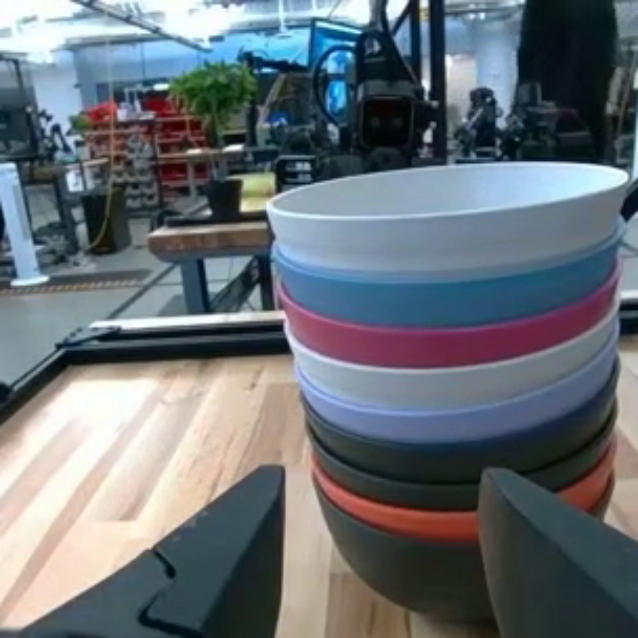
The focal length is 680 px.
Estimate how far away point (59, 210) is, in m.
6.115
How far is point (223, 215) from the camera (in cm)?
205.5
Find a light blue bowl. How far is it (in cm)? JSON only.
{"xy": [366, 301], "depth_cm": 25.0}
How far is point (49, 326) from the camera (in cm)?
437.8
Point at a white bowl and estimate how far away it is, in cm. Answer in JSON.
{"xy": [450, 219], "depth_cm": 23.0}
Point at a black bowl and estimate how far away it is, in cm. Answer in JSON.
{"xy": [418, 462], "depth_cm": 27.2}
